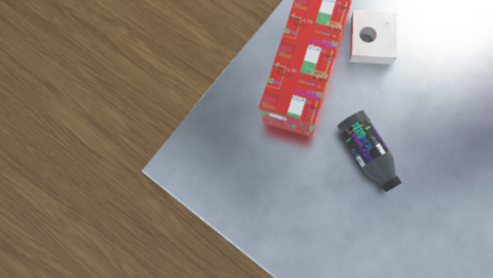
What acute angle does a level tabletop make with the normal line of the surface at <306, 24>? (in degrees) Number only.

90

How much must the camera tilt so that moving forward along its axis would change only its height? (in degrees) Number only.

13

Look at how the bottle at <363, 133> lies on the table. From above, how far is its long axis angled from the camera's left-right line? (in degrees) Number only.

61

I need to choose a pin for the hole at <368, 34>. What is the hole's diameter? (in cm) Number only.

3.0

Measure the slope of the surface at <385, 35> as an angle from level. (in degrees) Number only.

0

